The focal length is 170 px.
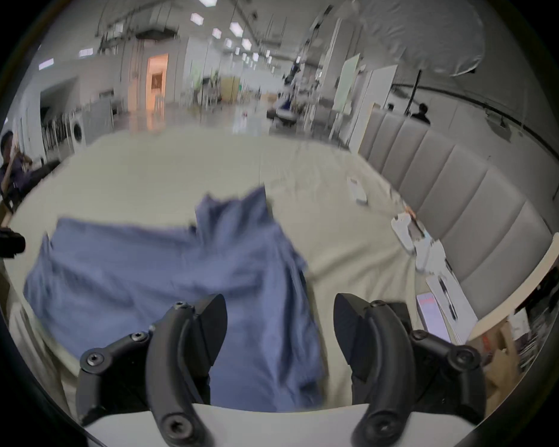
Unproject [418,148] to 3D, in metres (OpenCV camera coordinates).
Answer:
(0.573, -0.308, 0.501)

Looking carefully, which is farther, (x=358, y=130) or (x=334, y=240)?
(x=358, y=130)

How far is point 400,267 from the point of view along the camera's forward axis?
0.336 m

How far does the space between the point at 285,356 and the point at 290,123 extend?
4.123 metres

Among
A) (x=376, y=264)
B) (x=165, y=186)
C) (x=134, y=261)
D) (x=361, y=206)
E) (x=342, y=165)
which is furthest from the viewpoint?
(x=342, y=165)

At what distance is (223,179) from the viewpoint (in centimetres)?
48.2

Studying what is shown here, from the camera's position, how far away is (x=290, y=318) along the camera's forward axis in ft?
0.727

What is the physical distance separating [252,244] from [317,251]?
0.132m

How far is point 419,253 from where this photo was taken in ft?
1.192

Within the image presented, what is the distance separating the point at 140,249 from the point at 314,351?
0.348 m

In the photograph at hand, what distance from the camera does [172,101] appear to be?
4533 millimetres

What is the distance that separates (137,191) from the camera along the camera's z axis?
0.371 m

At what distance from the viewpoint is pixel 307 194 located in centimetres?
49.3

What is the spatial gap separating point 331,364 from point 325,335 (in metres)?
0.048

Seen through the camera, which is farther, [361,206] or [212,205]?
[361,206]

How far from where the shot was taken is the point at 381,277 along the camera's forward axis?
1.018 ft

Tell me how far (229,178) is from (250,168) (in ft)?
0.327

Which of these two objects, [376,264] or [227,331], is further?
[376,264]

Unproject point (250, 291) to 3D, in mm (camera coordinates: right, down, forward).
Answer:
(-45, 105, 248)

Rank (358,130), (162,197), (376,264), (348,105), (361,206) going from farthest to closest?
(348,105), (358,130), (361,206), (162,197), (376,264)

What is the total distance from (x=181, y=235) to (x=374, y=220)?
507 mm

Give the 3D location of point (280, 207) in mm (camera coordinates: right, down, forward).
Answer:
(2, -41, 426)

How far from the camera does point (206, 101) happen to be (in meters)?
4.520
